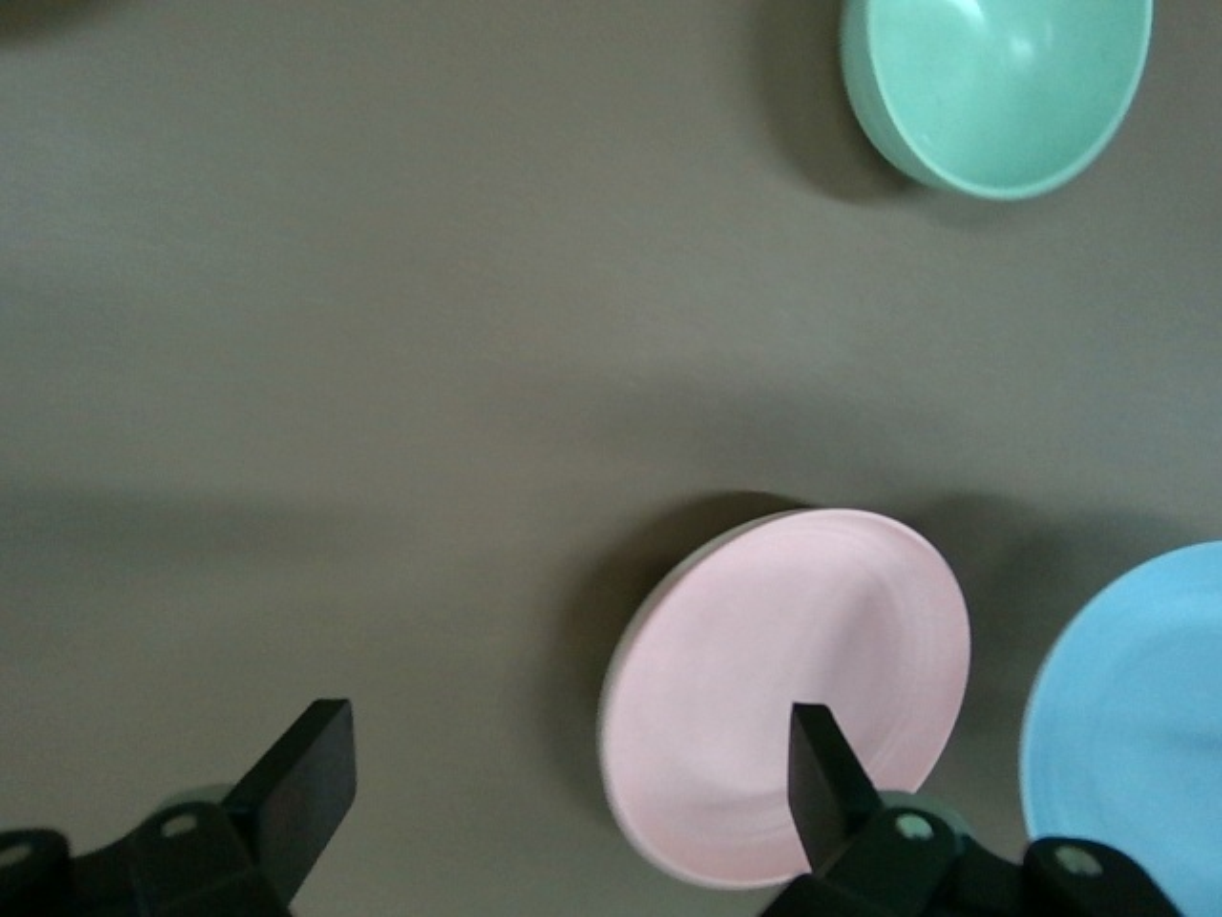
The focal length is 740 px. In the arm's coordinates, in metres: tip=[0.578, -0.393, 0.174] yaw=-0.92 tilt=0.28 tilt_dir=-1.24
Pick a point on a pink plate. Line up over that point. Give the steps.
Pink plate: pixel (816, 606)
Spot straight below the gripper: (489, 543)
Error right in the picture ~ 0.155 m
Error up in the picture ~ -0.044 m
Picture right, in the arm's axes = (cos(yaw), sin(yaw)) = (cos(-0.92), sin(-0.92)) = (0.606, -0.796)
Picture up, in the arm's axes = (-sin(yaw), cos(yaw)) = (0.796, 0.606)
Move = error right * picture right + error up * picture up = 0.155 * (0.606, -0.796) + (-0.044) * (0.796, 0.606) = (0.059, -0.150) m
New position = tip + move = (0.578, -0.393) + (0.059, -0.150) = (0.637, -0.543) m
Distance to move = sqrt(0.059**2 + (-0.150)**2) = 0.161 m
Lined up before the move (within 0.02 m)? 0.161 >= 0.02, so no
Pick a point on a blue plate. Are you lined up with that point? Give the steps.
Blue plate: pixel (1121, 730)
Spot straight below the gripper: (489, 543)
Error right in the picture ~ 0.313 m
Error up in the picture ~ -0.117 m
Picture right, in the arm's axes = (cos(yaw), sin(yaw)) = (cos(-0.92), sin(-0.92)) = (0.606, -0.796)
Picture up, in the arm's axes = (-sin(yaw), cos(yaw)) = (0.796, 0.606)
Move = error right * picture right + error up * picture up = 0.313 * (0.606, -0.796) + (-0.117) * (0.796, 0.606) = (0.097, -0.320) m
New position = tip + move = (0.578, -0.393) + (0.097, -0.320) = (0.675, -0.713) m
Distance to move = sqrt(0.097**2 + (-0.320)**2) = 0.334 m
Lined up (within 0.02 m)? 0.334 >= 0.02, so no
